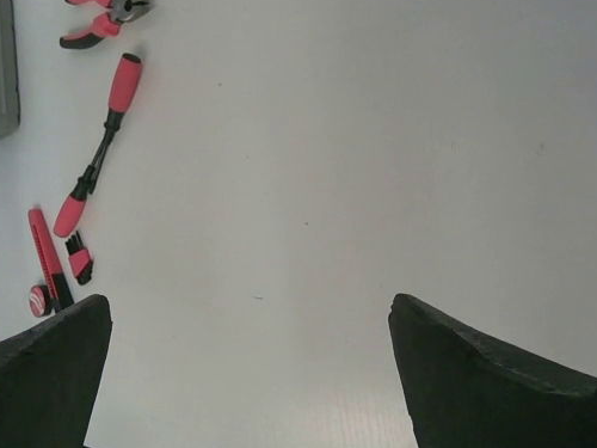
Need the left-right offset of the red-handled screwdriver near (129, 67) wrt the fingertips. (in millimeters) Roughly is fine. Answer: left by 116 millimetres
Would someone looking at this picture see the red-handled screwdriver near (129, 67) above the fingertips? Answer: yep
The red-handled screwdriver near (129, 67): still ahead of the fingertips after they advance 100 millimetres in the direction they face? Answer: yep
